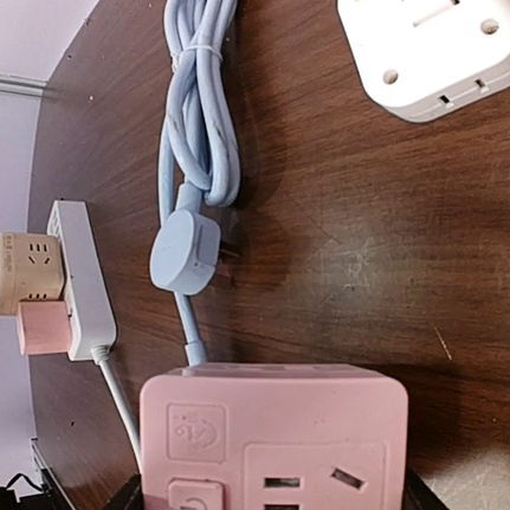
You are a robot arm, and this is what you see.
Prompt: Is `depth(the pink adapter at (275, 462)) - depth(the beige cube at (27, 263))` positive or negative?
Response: Negative

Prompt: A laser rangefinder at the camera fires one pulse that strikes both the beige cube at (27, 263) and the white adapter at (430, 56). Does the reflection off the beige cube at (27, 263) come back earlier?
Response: No

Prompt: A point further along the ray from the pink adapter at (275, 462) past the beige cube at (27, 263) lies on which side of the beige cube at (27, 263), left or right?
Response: Left

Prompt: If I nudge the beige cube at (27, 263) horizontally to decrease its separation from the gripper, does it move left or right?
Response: Right

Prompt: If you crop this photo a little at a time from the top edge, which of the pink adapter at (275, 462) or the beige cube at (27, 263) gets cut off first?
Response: The beige cube

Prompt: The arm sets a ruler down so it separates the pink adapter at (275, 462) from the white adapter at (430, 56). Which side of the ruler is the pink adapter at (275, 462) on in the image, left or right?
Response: Left

